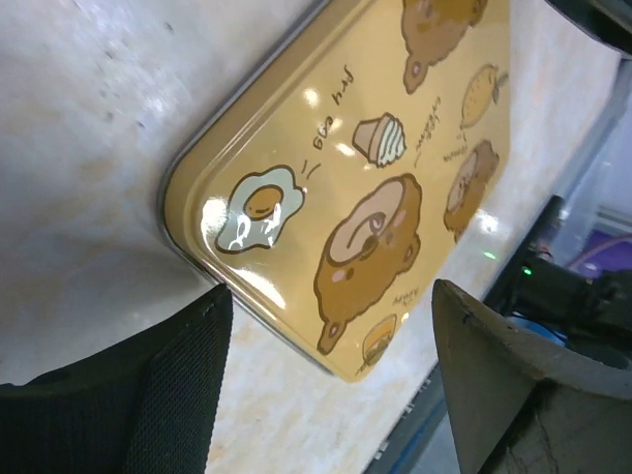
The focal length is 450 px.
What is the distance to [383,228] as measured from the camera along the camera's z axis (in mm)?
202

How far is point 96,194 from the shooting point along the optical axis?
114mm

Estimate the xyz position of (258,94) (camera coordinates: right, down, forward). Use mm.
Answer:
(-16, -40, 127)

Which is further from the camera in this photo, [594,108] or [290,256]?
[594,108]

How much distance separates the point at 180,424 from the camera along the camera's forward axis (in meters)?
0.097

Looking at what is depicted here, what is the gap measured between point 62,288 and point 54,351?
0.019 meters

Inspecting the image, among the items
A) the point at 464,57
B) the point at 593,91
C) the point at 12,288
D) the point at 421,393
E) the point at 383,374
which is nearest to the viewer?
the point at 12,288

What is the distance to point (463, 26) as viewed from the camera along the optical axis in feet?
0.600

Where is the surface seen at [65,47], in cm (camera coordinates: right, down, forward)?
(-5.3, -4.0, 9.6)

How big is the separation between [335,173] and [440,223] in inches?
4.21

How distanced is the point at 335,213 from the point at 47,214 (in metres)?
0.095

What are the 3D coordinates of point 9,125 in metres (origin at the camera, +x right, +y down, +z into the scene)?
(-0.064, -0.023, 0.094)

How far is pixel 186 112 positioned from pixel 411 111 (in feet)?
0.313

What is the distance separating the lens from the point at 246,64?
13.0cm

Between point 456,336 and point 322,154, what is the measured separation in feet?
0.240

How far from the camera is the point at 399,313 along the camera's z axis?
0.254 m

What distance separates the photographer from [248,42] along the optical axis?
128 millimetres

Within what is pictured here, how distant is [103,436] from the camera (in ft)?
0.213

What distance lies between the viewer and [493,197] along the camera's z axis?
0.337 meters

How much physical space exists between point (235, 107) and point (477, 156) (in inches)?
6.53

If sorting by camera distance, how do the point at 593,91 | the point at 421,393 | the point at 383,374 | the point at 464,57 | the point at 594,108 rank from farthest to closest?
1. the point at 594,108
2. the point at 593,91
3. the point at 421,393
4. the point at 383,374
5. the point at 464,57

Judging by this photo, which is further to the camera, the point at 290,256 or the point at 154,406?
the point at 290,256
